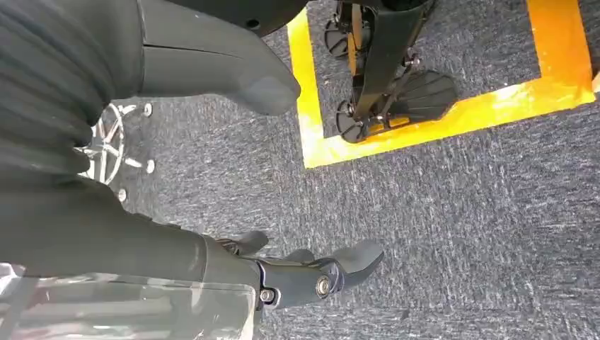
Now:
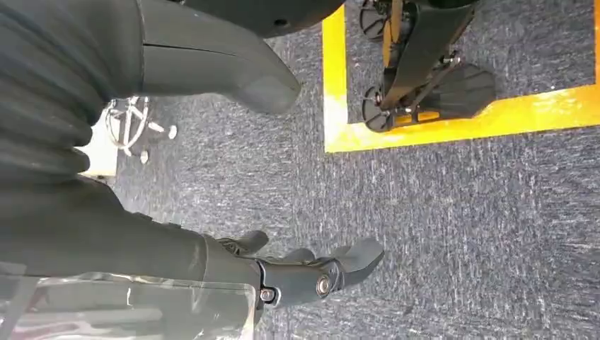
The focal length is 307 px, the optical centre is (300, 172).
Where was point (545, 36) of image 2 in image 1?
[492, 40]
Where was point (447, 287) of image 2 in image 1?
[439, 285]
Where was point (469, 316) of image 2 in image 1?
[464, 312]
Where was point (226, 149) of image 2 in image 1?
[206, 177]
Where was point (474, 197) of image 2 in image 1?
[452, 193]
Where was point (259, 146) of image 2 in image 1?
[239, 170]
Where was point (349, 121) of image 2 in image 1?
[325, 135]
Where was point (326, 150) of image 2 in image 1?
[306, 166]
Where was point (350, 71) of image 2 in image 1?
[321, 89]
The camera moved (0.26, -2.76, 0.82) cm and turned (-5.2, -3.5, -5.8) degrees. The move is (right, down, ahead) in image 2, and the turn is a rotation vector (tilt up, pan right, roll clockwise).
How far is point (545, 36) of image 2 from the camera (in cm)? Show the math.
Same point in image 1: (492, 40)
Lens distortion: small
With the camera's turn undone = (492, 40) rotated by (5.2, 3.5, 5.8) degrees = (544, 22)
Disparity in y = 22 - 36 = -14 px
Pixels from centre = 22 - 172 = -150 px
Depth = (focal length · move down - pixels from centre · move ahead) / disparity = (307 · (-2.76) - (-150) · 0.82) / (-14) = (-847.32 - (-123)) / (-14) = -724.32 / (-14) = 51.7 cm
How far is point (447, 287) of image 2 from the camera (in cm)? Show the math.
Same point in image 1: (439, 285)
Lens distortion: small
With the camera's turn undone = (439, 285) rotated by (5.2, 3.5, 5.8) degrees = (447, 271)
Disparity in y = 271 - 287 = -16 px
Pixels from centre = 271 - 172 = 99 px
Depth = (focal length · move down - pixels from centre · move ahead) / disparity = (307 · (-2.76) - 99 · 0.82) / (-16) = (-847.32 - 81.18) / (-16) = -928.5 / (-16) = 58.0 cm
